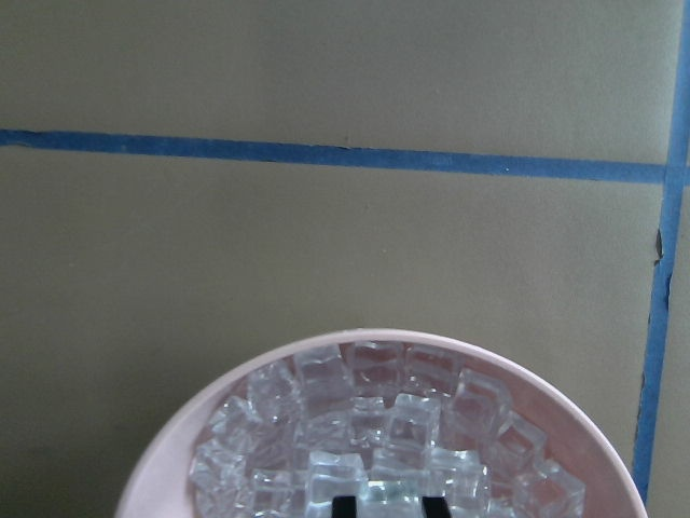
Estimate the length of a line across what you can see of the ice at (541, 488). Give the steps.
Actual size ≈ 2.9 cm
Edges: (513, 488), (584, 488)
Size in the image = 584 - 513 = 71 px
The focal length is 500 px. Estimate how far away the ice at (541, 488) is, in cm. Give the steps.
Depth = focal length * actual size / size in the image = 500 * 2.9 / 71 = 20.4 cm
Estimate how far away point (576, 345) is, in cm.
27.1
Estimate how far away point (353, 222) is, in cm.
26.7
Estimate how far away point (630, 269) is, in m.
0.267
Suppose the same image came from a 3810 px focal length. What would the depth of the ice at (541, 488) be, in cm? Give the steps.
Depth = focal length * actual size / size in the image = 3810 * 2.9 / 71 = 155.6 cm
